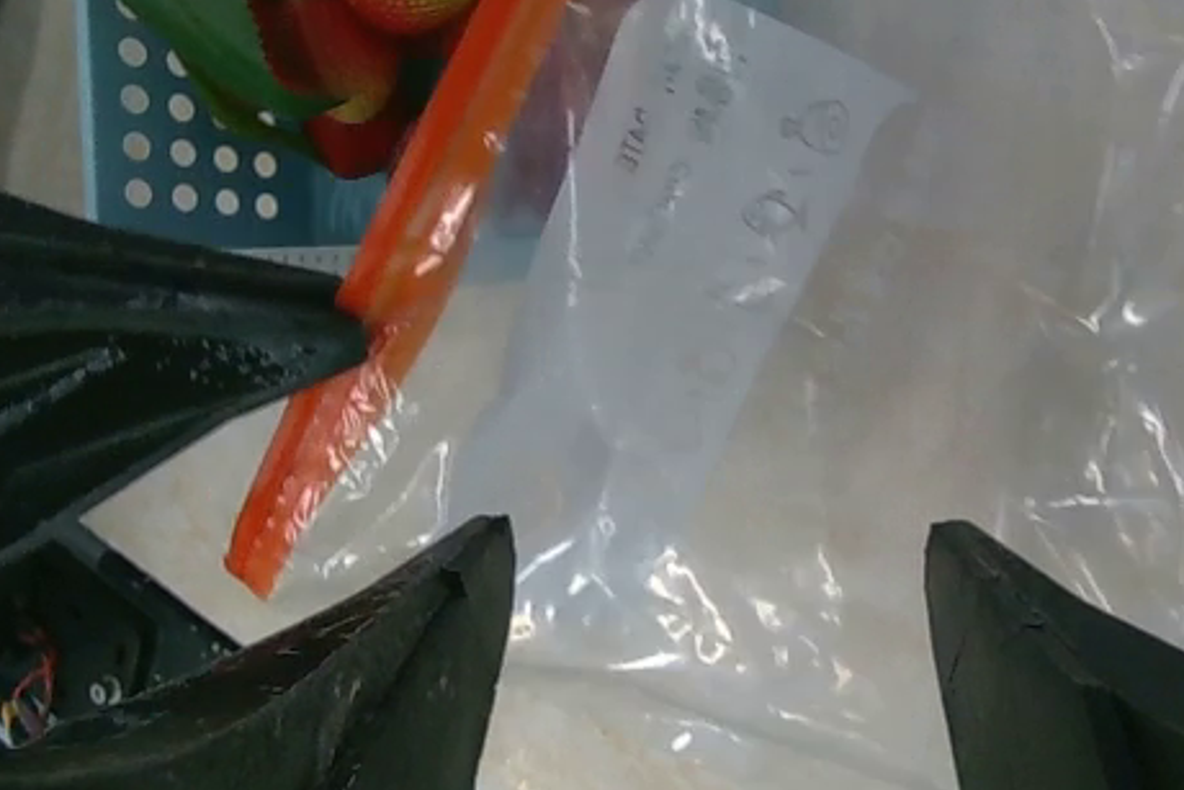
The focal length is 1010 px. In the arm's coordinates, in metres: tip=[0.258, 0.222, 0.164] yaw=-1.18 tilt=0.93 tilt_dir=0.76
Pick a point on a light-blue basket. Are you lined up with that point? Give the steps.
Light-blue basket: pixel (166, 171)
Spot straight below the gripper: (957, 458)
Gap right in the picture ≈ -0.248 m
Gap up in the picture ≈ 0.087 m
Picture right, in the arm's axes = (cos(yaw), sin(yaw)) = (cos(-1.18), sin(-1.18)) = (0.381, -0.925)
Picture up, in the arm's axes = (-sin(yaw), cos(yaw)) = (0.925, 0.381)
Move = gap right · picture right + gap up · picture up = -0.248 · (0.381, -0.925) + 0.087 · (0.925, 0.381) = (-0.014, 0.263) m
Goal = tip + move = (0.258, 0.222) + (-0.014, 0.263) = (0.244, 0.485) m
Distance to move = √((-0.014)² + 0.263²) = 0.263 m
Lined up (within 0.02 m)? 0.263 ≥ 0.02, so no
